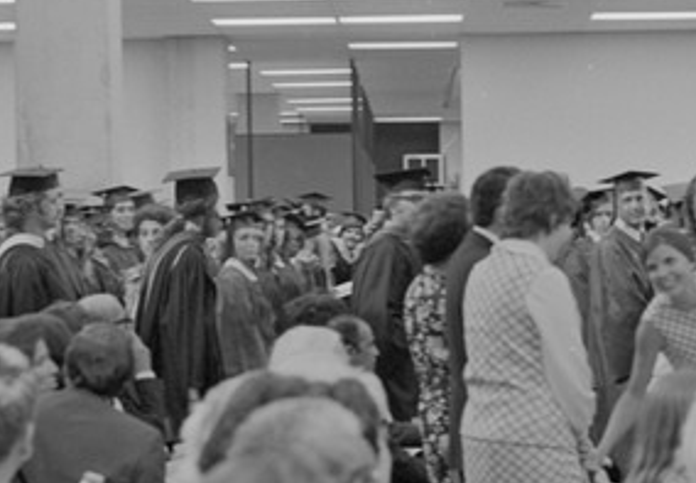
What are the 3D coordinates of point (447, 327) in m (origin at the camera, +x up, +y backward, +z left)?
(-0.28, -5.87, -0.32)

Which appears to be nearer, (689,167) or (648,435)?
(648,435)

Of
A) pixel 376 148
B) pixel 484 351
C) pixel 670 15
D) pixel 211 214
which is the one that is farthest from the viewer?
pixel 376 148

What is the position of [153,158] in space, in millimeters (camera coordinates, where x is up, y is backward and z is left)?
(797, -17327, 1862)

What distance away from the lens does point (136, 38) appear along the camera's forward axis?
17.4m

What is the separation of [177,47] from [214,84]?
505mm

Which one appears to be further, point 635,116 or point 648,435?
point 635,116

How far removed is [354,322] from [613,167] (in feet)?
39.0

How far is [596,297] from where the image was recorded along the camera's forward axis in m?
7.37

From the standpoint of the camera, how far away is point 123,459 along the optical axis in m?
4.11

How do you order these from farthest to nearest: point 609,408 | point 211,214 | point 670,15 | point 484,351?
point 670,15
point 211,214
point 609,408
point 484,351

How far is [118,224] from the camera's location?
10.8m

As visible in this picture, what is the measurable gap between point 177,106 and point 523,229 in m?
12.5

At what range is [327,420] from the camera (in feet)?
8.36

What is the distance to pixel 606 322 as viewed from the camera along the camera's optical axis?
7.19 metres

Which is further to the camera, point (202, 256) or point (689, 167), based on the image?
point (689, 167)

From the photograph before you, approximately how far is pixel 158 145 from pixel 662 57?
4951mm

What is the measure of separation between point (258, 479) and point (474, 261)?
385 centimetres

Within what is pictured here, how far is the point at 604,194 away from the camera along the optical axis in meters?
10.8

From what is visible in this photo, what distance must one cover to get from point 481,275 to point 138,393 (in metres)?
1.63

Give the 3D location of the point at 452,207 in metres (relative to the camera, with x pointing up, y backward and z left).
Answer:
(0.12, -6.53, -0.38)

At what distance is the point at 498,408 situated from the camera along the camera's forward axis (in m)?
5.27

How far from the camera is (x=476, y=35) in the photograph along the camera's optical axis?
1741 cm
